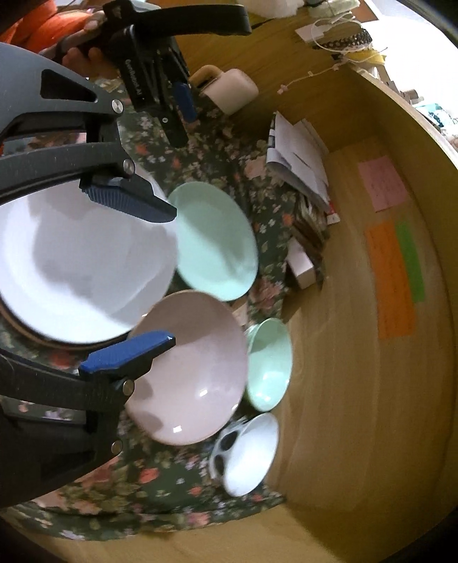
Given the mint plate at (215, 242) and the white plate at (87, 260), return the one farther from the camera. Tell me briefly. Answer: I'd go with the mint plate.
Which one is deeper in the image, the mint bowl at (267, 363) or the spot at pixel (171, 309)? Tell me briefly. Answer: The mint bowl at (267, 363) is further.
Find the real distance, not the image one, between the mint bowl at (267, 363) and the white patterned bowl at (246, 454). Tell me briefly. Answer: Estimated: 171 mm.
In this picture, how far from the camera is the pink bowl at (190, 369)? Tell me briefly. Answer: The camera is 240 mm from the pink bowl at (190, 369).
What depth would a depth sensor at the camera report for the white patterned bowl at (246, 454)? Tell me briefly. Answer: Roughly 270 mm.
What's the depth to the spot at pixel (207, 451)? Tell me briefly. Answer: It's 230 mm away.
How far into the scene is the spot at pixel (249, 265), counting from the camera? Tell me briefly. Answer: It's 361 mm away.
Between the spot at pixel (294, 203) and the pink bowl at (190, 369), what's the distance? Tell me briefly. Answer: Looks like 291 mm.
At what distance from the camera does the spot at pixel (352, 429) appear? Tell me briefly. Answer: Looks like 232 mm.
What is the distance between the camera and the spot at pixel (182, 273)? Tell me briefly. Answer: Maybe 259 mm.
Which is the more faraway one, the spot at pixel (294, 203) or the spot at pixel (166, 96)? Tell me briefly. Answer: The spot at pixel (294, 203) is further.
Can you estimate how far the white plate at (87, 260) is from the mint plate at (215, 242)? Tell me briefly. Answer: I get 191 mm.
